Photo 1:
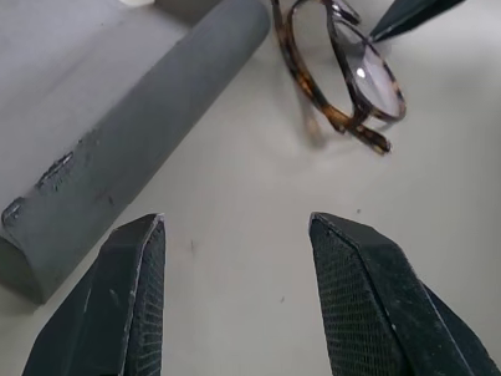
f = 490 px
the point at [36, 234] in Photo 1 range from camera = 4.5 inches
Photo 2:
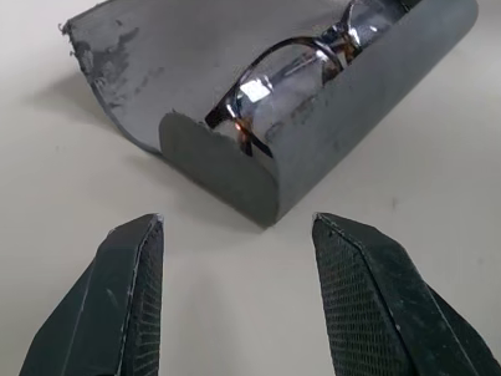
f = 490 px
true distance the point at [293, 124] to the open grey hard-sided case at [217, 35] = 4.0 inches
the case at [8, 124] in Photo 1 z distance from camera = 7.0 inches
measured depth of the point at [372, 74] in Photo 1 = 8.4 inches
